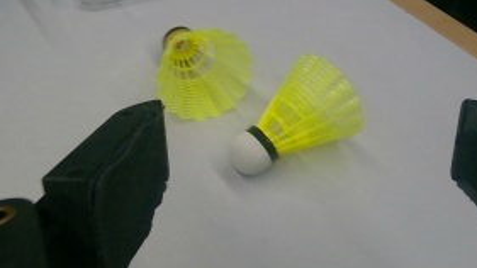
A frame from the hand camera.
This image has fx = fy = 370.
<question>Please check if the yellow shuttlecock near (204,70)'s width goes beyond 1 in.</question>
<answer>yes</answer>
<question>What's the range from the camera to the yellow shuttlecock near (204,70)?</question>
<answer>about 10.5 in</answer>
